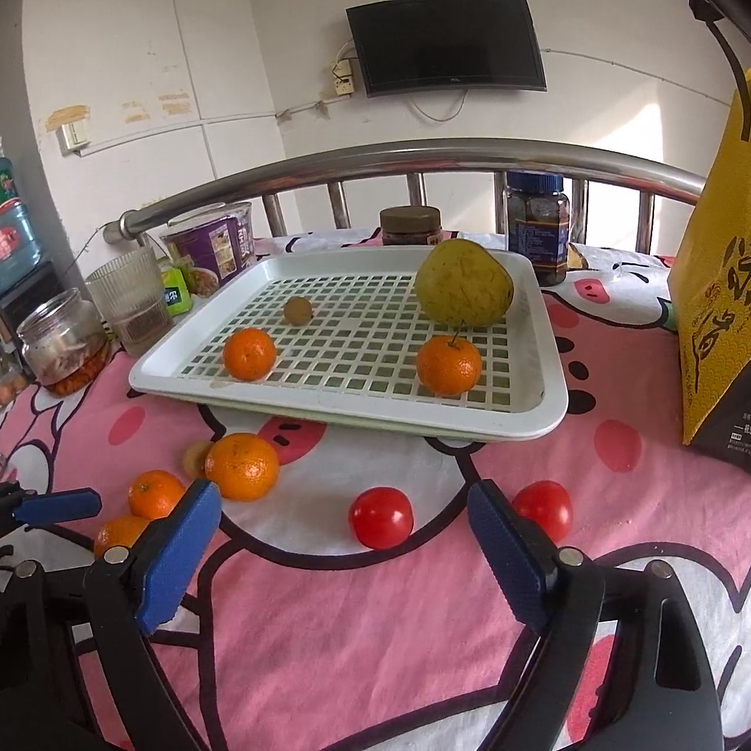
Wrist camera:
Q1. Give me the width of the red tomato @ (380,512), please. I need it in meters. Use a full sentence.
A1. Edge to edge, the red tomato @ (380,512) spans 0.028 m.

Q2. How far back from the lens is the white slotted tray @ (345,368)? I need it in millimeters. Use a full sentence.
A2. The white slotted tray @ (345,368) is at a depth of 248 mm.

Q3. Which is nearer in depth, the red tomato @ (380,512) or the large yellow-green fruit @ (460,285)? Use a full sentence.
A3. Of the two, the red tomato @ (380,512) and the large yellow-green fruit @ (460,285), the one nearest the camera is the red tomato.

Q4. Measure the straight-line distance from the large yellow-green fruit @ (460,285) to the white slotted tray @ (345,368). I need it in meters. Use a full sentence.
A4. The distance of the large yellow-green fruit @ (460,285) from the white slotted tray @ (345,368) is about 0.099 m.

